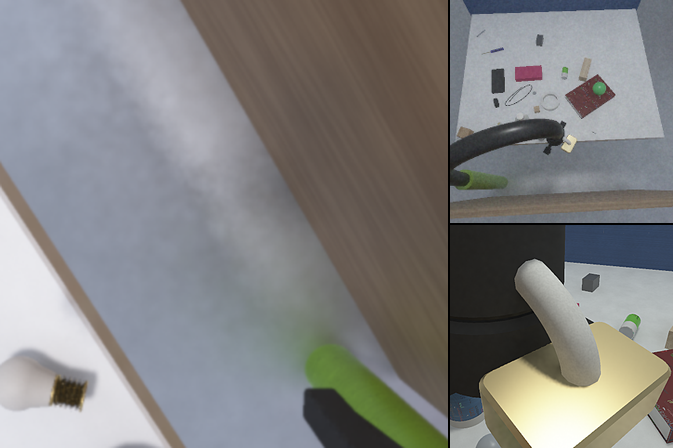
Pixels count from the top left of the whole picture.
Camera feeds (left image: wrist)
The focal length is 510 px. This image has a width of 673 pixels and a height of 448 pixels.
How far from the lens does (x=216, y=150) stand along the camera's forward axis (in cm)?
85.2

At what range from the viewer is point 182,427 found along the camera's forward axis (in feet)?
2.944

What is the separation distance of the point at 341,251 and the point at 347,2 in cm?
47.1

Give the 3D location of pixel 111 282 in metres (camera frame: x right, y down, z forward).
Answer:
(-0.193, 0.101, 0.848)

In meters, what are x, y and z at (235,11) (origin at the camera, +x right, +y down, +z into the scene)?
(0.012, -0.252, 0.618)

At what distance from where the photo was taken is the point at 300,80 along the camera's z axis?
1.846 feet

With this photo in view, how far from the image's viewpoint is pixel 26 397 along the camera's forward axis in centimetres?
19.6

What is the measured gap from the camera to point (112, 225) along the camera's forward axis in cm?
83.8

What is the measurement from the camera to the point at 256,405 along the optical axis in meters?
0.915

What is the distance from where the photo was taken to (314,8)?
1.461ft

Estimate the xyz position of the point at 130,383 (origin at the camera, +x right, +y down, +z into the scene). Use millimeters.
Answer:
(-43, 74, 229)

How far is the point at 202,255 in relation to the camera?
868 mm

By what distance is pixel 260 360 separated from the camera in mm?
906
